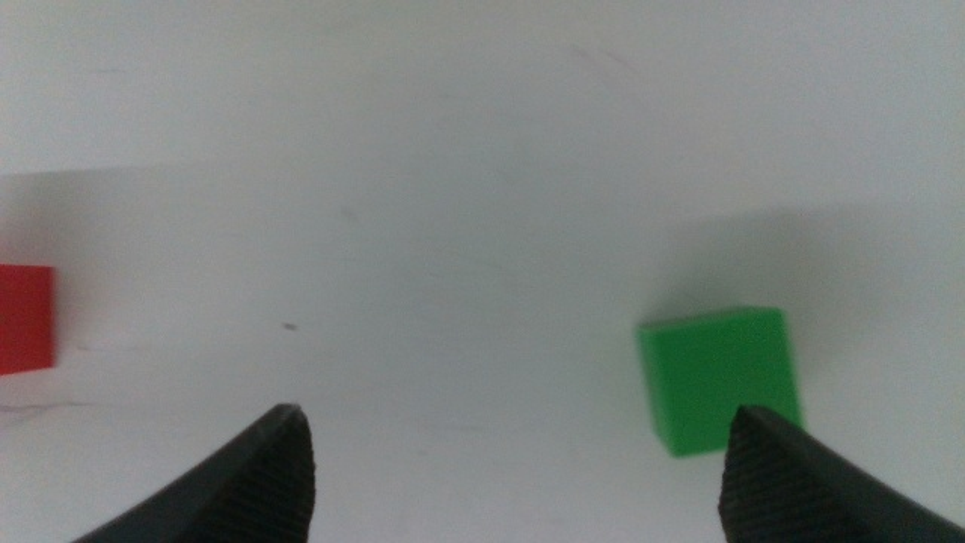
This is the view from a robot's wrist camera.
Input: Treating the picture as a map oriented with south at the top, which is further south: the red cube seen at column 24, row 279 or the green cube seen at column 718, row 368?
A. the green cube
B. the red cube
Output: B
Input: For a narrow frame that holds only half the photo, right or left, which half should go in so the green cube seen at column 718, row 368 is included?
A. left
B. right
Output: B
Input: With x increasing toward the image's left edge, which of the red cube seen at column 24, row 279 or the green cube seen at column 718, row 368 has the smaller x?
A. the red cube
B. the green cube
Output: B
